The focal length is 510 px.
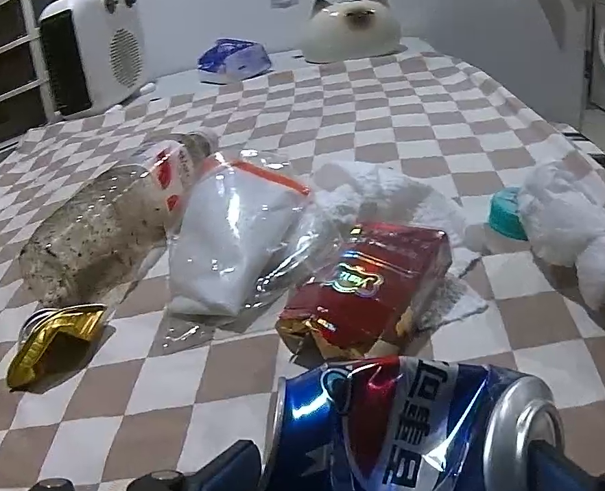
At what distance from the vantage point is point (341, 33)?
32.51 inches

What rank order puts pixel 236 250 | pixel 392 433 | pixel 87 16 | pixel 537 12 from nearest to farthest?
pixel 392 433
pixel 236 250
pixel 87 16
pixel 537 12

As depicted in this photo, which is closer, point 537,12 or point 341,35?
point 341,35

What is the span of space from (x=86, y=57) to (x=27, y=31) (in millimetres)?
204

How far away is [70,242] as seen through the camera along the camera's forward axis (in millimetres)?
302

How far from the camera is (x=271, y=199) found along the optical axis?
0.31m

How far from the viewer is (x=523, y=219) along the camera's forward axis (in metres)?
0.27

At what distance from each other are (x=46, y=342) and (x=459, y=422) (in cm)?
23.8

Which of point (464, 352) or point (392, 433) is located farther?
point (464, 352)

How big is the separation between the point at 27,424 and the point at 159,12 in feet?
3.23

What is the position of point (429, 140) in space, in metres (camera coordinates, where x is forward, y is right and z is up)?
(0.468, 0.117, 0.102)

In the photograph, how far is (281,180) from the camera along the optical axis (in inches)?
12.72

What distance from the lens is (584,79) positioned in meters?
1.05

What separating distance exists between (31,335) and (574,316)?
30.4cm

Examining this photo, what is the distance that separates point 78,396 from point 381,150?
0.33m

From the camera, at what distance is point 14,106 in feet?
2.83

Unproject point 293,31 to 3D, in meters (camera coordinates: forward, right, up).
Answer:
(1.027, -0.033, 0.458)

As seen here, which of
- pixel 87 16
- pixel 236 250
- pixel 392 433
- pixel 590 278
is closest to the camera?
pixel 392 433

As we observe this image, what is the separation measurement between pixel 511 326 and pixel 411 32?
0.94 metres

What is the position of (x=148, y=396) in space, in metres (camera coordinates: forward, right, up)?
(0.243, -0.080, -0.073)

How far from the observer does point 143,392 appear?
0.24 metres

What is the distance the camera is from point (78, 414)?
0.24 metres

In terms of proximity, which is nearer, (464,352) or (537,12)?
(464,352)
